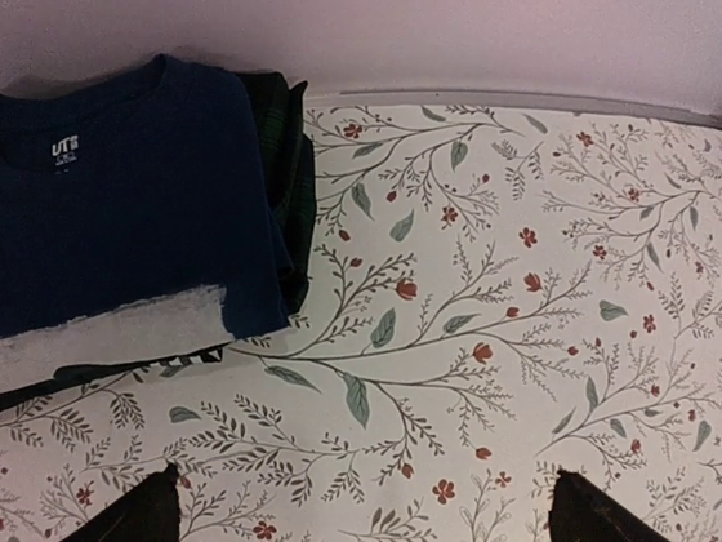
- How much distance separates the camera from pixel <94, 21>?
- Around 254mm.
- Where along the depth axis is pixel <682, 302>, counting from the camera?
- Around 347mm.
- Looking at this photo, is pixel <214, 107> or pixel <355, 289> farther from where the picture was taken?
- Pixel <355, 289>.
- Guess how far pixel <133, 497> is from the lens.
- Around 76mm.
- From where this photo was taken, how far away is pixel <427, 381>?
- Around 303mm.
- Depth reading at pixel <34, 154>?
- Around 233mm.
